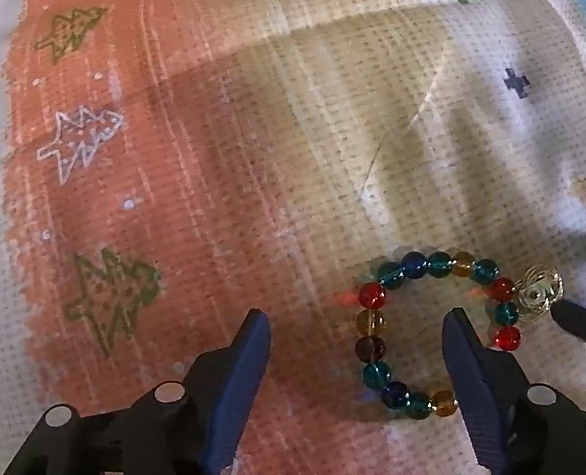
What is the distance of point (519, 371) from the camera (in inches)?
3.06

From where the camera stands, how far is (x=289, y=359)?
0.418 feet

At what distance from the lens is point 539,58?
15.1 cm

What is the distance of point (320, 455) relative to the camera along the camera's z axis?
11.7 centimetres

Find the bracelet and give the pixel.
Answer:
(430, 332)

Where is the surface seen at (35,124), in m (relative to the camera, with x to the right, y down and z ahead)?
(-0.119, -0.049, 0.148)

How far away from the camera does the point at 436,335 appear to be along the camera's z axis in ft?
0.42

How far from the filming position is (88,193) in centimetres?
14.0

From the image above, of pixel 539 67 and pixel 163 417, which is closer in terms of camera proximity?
pixel 163 417

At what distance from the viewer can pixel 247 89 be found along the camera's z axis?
0.15m

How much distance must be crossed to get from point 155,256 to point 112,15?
0.13 metres

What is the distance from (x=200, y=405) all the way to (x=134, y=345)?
60mm

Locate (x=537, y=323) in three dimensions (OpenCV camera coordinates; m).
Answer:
(0.090, 0.034, 0.126)

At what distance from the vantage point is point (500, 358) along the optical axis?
8.3 centimetres

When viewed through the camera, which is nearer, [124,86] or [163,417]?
[163,417]

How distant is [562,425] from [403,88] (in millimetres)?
133

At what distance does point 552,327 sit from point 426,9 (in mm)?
152
